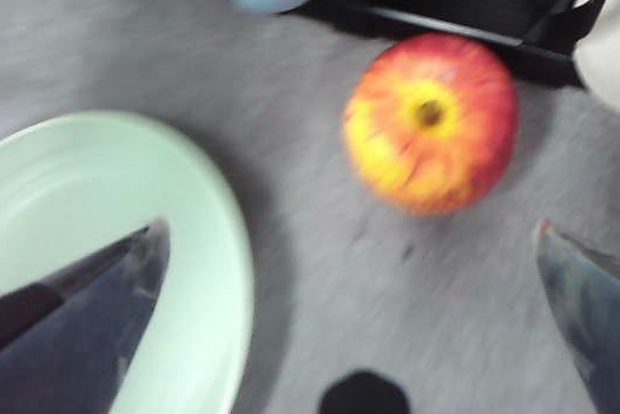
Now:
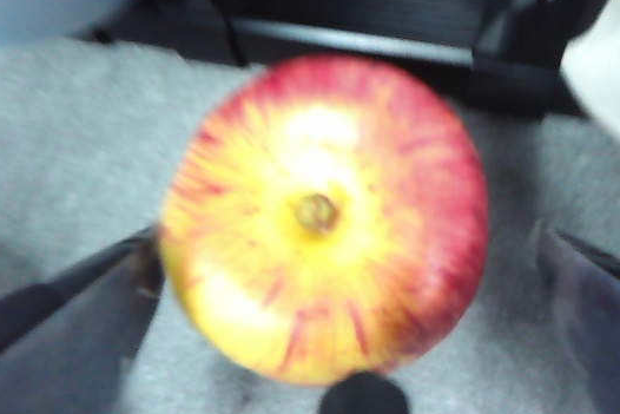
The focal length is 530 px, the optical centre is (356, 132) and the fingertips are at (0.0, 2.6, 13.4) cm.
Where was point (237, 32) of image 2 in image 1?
[376, 15]
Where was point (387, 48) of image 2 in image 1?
[468, 33]
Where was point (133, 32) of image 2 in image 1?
[304, 10]
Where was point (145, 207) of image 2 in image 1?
[304, 117]
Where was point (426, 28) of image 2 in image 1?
[494, 23]
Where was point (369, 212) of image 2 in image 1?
[458, 112]
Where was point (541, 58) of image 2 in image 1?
[563, 50]
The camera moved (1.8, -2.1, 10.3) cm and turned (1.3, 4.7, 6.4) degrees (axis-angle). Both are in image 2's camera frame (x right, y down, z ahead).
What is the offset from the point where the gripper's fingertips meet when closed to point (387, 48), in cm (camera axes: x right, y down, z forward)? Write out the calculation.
Same point in image 1: (468, 33)
Lens distortion: small
Corrected for the turn = (468, 33) rotated by (-1.3, -4.7, -6.4) degrees = (412, 37)
Shift in x = 412 - 387 = 25 px
Pixels from centre = 412 - 356 = 56 px
Depth = (focal length * move right - pixels from centre * move ahead) / shift = (530 * 1.8 - 56 * 10.3) / 25 = (954 - 576.8) / 25 = 377.2 / 25 = 15.1 cm
Right of the camera = (x - centre x) * depth / focal length = (387 - 356) * 15.1 / 530 = 0.9 cm
Down from the camera = (y - centre y) * depth / focal length = (48 - 132) * 15.1 / 530 = -2.4 cm
From the fingertips = (right, down, depth) - fingertips = (0.9, -2.4, 15.1) - (0.0, 2.6, 13.4) = (0.9, -5.0, 1.7) cm
Between the fingers? no
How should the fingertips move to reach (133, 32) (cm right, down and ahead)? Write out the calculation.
Same point in image 1: (304, 10)
Lens distortion: small
Corrected for the turn = (304, 10) rotated by (-1.3, -4.7, -6.4) degrees = (247, 30)
Shift in x = 247 - 133 = 114 px
Pixels from centre = 247 - 356 = -109 px
Depth = (focal length * move right - pixels from centre * move ahead) / shift = (530 * 1.8 - (-109) * 10.3) / 114 = (954 - (-1122.7)) / 114 = 2076.7 / 114 = 18.2 cm
Right of the camera = (x - centre x) * depth / focal length = (133 - 356) * 18.2 / 530 = -7.7 cm
Down from the camera = (y - centre y) * depth / focal length = (32 - 132) * 18.2 / 530 = -3.4 cm
From the fingertips = (right, down, depth) - fingertips = (-7.7, -3.4, 18.2) - (0.0, 2.6, 13.4) = (-7.7, -6.0, 4.8) cm
Between the fingers? no
